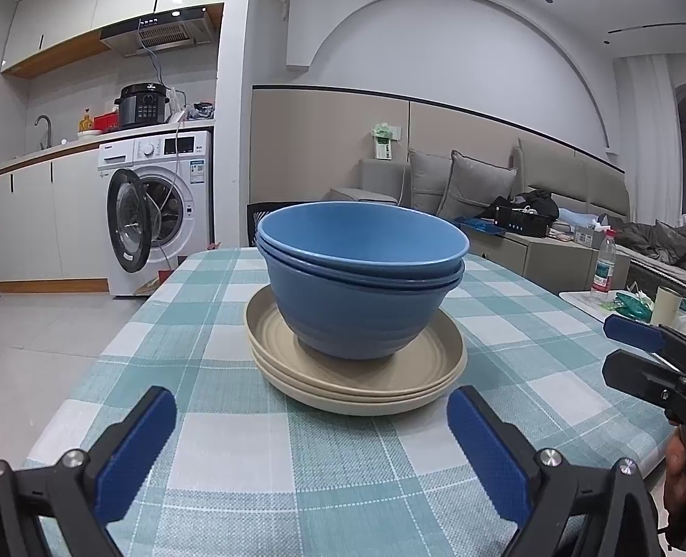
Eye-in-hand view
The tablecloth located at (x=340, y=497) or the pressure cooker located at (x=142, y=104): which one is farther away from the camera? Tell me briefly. The pressure cooker is farther.
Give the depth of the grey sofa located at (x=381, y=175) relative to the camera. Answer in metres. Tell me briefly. About 1.95m from the camera.
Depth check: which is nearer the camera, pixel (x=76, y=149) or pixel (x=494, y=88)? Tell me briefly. Closer: pixel (x=76, y=149)
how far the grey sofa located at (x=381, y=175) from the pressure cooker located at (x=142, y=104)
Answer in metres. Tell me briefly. roughly 1.45m
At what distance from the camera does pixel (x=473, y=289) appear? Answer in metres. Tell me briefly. About 0.53m.
